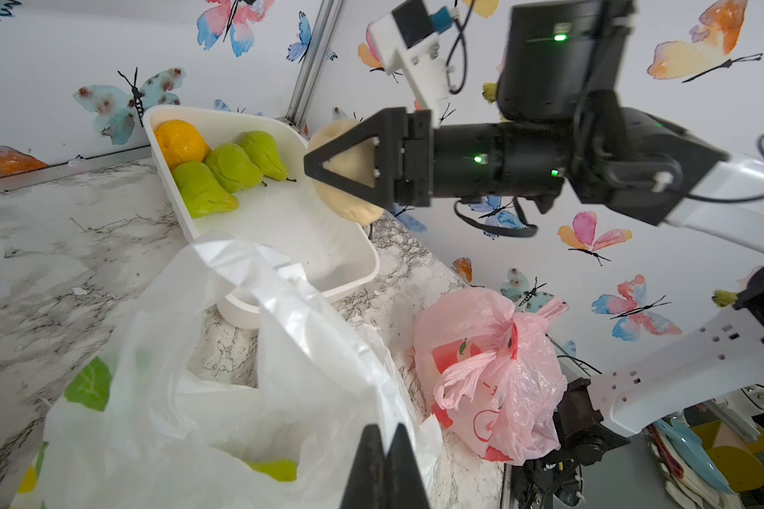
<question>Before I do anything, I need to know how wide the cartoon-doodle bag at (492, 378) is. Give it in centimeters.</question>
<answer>19.7 cm</answer>
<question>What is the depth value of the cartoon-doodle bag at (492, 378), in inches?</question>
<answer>15.7 in</answer>
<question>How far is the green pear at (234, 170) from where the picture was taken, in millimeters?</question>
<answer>476 mm</answer>
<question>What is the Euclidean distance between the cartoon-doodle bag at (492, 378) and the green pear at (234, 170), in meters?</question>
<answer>0.457 m</answer>
